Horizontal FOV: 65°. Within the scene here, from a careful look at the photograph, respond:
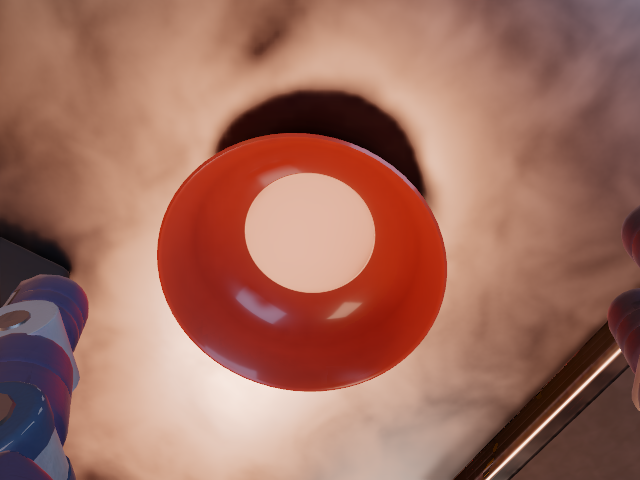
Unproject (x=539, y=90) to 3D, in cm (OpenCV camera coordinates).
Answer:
(11.8, -8.0, 27.1)

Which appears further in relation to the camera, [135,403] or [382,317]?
[135,403]

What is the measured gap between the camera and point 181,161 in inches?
11.96

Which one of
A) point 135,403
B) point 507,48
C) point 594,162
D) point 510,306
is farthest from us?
point 135,403

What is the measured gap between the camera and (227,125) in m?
0.293

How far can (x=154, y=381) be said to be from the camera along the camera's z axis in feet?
1.236

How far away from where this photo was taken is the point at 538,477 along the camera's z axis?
155.0 cm

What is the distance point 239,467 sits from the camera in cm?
40.7

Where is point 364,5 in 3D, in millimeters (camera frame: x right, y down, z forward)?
(23, -121, 261)

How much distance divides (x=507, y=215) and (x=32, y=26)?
0.951ft

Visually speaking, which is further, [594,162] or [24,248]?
[24,248]

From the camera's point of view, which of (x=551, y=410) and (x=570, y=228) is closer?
(x=570, y=228)

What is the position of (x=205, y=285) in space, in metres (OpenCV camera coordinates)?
(-0.068, 0.027, 0.301)

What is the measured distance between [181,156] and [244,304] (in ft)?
0.323

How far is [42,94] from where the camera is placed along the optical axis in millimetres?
294

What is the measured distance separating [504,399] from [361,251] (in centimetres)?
15.6

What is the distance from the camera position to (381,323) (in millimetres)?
303

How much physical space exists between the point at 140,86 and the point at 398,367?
0.805 feet

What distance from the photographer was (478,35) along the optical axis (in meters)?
0.263

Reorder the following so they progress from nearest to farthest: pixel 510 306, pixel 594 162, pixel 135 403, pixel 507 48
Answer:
pixel 507 48
pixel 594 162
pixel 510 306
pixel 135 403

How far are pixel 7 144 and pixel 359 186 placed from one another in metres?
0.215

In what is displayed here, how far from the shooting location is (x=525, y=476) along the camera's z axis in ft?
5.094

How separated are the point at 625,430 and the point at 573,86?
1.528 meters
